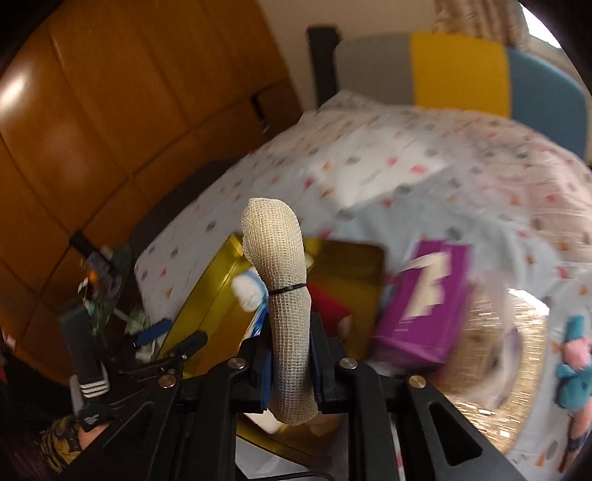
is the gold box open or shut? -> It's open, with items inside.
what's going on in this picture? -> A black gripper holds a cream mesh roll with a dark band over a patterned bed with a gold box, a purple box and a plush toy on it.
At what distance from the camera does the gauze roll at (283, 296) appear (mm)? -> Close to 95 millimetres.
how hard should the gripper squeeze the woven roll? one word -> Gently
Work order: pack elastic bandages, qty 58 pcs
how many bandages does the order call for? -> 58 pcs
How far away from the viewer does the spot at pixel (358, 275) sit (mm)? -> Estimated at 331 millimetres.
